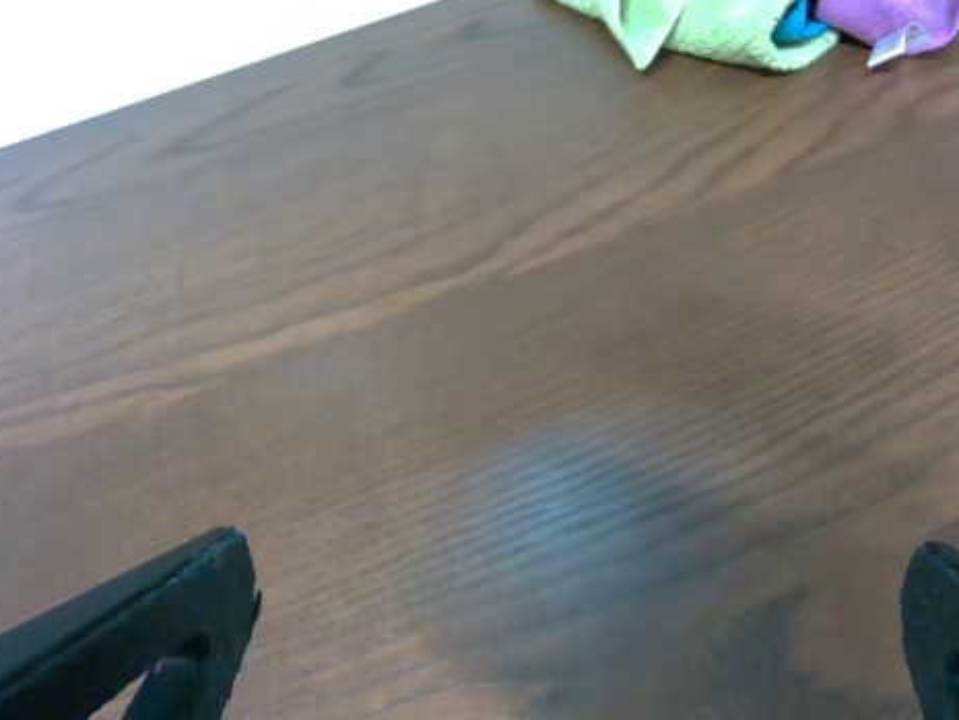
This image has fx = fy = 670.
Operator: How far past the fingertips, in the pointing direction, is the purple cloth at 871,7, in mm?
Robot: Estimated 335 millimeters.
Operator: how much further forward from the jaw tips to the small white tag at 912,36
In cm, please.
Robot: Around 32.2 centimeters forward.
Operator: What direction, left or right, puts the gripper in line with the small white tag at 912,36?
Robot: The answer is right.
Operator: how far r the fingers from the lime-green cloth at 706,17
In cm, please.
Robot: About 37.3 centimeters from the lime-green cloth at 706,17.
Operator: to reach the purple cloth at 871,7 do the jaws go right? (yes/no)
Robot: yes
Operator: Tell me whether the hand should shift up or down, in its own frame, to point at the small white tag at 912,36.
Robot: It's up in the gripper's frame.
